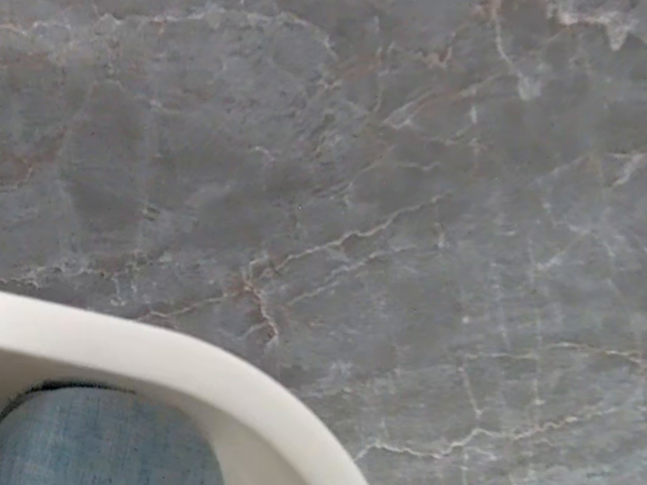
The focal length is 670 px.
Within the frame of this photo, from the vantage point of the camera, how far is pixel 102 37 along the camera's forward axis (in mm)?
175

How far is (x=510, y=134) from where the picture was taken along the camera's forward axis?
204 millimetres

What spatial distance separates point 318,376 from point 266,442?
0.252 ft

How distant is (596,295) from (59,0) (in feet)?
0.516

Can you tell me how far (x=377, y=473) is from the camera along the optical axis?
0.184 metres

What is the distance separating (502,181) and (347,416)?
2.72 inches

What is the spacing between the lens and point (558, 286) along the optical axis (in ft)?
0.668

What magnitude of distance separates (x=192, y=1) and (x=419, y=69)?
6.1 cm

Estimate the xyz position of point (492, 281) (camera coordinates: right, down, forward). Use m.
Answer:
(0.041, 0.011, 0.199)

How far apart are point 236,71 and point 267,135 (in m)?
0.017

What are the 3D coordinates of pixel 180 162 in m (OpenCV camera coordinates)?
(-0.037, -0.020, 0.177)

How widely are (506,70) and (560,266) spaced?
0.049m

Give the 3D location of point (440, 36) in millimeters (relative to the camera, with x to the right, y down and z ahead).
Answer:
(26, -48, 201)

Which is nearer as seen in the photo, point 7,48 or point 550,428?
point 7,48

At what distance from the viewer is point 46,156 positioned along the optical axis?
0.167m

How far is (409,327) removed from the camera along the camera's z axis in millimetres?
191

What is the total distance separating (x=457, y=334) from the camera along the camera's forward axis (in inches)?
7.64

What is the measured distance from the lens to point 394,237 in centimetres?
19.2

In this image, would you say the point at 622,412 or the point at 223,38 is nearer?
the point at 223,38

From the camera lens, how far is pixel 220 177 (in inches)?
7.09

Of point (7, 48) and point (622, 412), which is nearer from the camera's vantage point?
point (7, 48)
